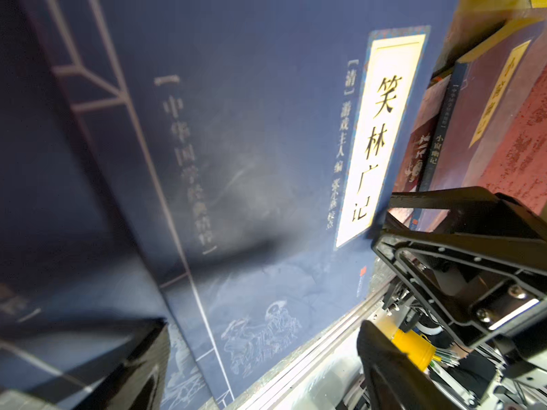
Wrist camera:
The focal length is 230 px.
Q: Let me know the depth of the spot at x=361, y=299. (Unit: centimetres)
A: approximately 19.8 cm
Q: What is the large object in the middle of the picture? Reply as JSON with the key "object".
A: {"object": "book"}
Q: Looking at this photo, is the spot at x=386, y=51 or the spot at x=296, y=394 farther from where the picture was taken?
A: the spot at x=296, y=394
Q: Out of the spot at x=363, y=201 and the navy book @ x=258, y=160, which is closer in?
A: the navy book @ x=258, y=160
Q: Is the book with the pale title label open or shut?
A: It is shut.
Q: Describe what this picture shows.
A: A close, tilted view shows blue books with Chinese writing on their covers, with black gripper parts at the edges and more books in the upper right.
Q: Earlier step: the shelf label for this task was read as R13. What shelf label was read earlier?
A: The shelf label was read as R13.
